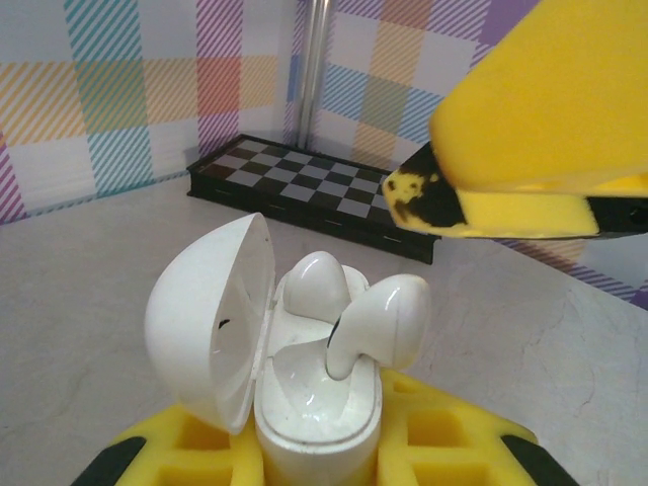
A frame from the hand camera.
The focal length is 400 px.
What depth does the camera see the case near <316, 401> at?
0.059 m.
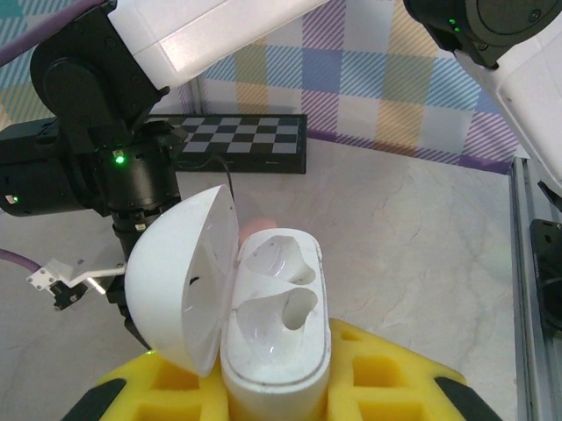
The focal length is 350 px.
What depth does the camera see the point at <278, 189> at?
0.575 m.
